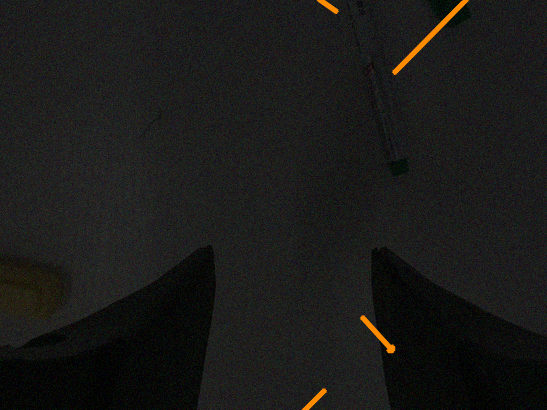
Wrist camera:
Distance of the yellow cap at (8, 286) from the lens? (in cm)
21.8 centimetres
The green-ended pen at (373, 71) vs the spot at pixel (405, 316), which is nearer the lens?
The spot at pixel (405, 316)
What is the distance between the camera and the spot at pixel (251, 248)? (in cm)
22.8 centimetres
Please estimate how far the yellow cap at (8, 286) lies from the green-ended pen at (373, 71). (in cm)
20.2 centimetres
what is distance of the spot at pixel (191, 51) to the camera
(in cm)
21.3 centimetres
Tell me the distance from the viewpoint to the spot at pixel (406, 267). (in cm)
11.8 centimetres
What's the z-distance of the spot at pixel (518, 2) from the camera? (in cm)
20.4 centimetres
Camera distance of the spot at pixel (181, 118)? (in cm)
21.8 centimetres
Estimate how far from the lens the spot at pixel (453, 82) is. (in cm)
21.1 centimetres
